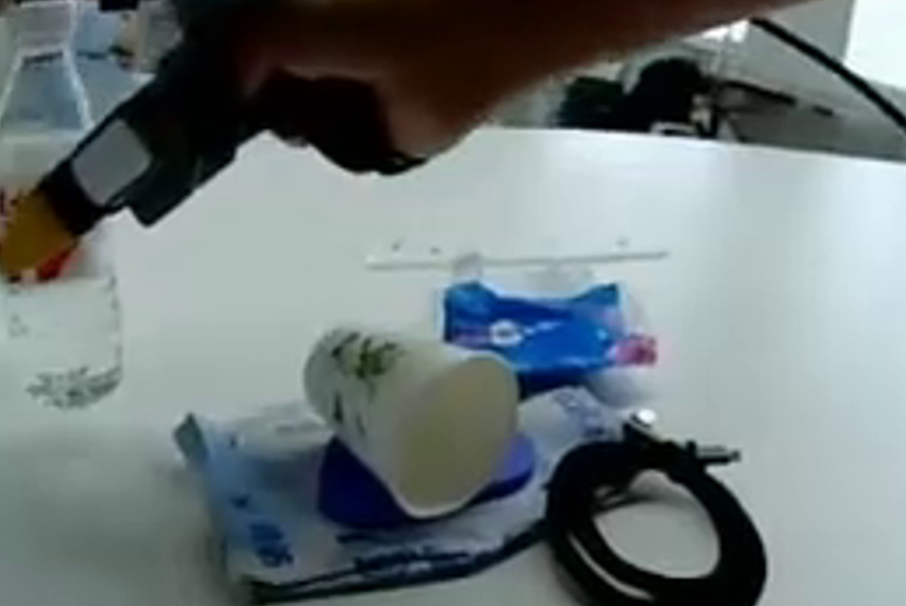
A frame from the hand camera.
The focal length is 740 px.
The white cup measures 6cm across.
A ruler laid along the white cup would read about 9cm.
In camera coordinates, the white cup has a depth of 29cm.
